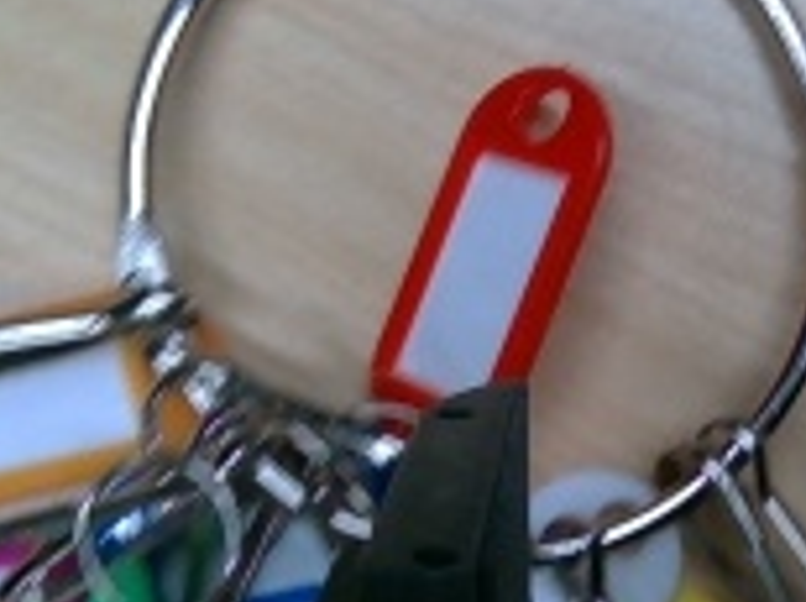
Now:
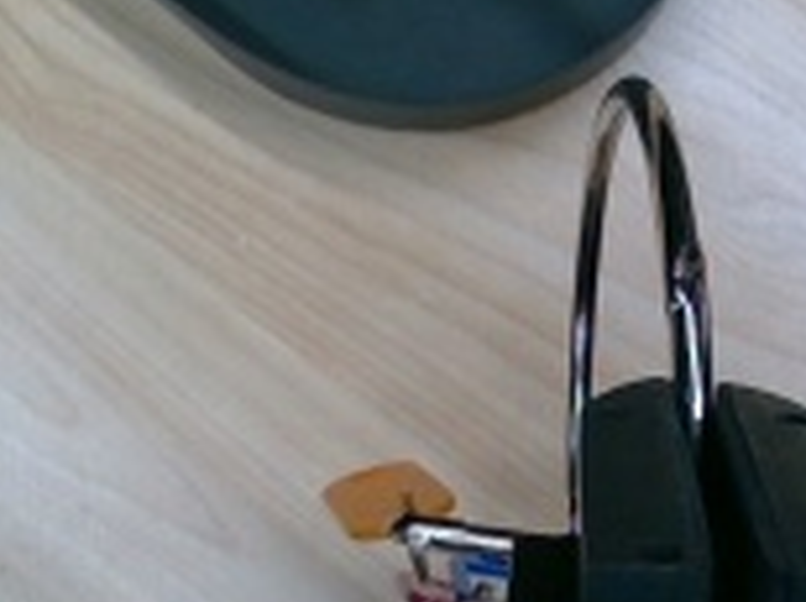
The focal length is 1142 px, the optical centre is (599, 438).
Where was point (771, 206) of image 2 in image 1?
out of view
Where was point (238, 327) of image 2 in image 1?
out of view
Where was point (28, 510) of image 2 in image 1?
out of view
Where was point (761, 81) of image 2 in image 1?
out of view
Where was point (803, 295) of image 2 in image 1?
out of view
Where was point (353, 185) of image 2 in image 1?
out of view
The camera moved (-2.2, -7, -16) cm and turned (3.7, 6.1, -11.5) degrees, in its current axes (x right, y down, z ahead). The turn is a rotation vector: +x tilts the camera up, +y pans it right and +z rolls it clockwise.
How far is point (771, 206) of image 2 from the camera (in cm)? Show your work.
Match in image 1: out of view, so can't triangulate
Depth by eye ≈ 30.3 cm
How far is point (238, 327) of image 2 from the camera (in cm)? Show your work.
Match in image 1: out of view, so can't triangulate
Depth by eye ≈ 28.6 cm
